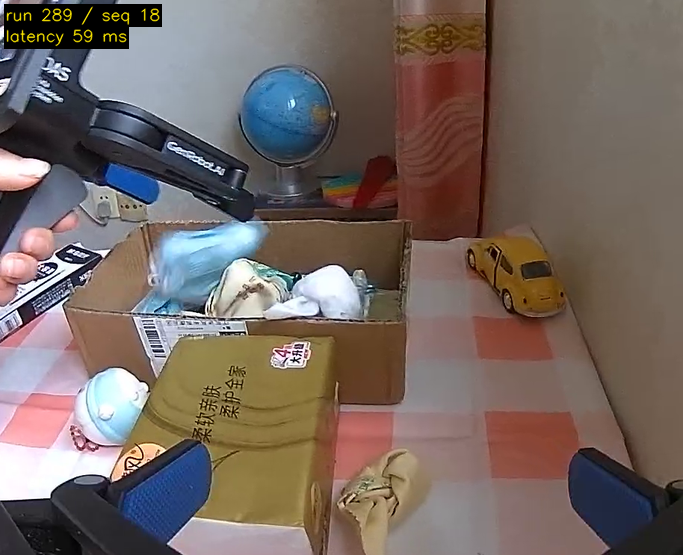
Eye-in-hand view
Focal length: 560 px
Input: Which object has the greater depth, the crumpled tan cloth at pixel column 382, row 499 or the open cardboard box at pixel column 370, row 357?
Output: the open cardboard box
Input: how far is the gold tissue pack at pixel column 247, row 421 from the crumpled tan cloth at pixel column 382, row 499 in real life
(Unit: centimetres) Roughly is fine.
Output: approx. 7 centimetres
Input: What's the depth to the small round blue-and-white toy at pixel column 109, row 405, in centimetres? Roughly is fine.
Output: approx. 30 centimetres
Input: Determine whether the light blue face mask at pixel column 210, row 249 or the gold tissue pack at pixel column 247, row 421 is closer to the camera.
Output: the gold tissue pack
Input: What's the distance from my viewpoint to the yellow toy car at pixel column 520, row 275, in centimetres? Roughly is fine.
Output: approx. 42 centimetres
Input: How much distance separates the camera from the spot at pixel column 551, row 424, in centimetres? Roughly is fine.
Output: approx. 31 centimetres
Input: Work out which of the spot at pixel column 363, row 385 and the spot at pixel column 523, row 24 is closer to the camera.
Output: the spot at pixel column 363, row 385
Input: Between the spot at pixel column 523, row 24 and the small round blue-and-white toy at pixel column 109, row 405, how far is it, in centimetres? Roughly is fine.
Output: approx. 59 centimetres
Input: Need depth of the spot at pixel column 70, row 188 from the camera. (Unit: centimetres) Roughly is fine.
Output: approx. 26 centimetres
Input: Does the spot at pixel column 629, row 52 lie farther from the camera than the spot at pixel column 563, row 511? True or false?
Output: true
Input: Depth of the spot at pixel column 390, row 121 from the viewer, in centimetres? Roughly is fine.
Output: approx. 128 centimetres
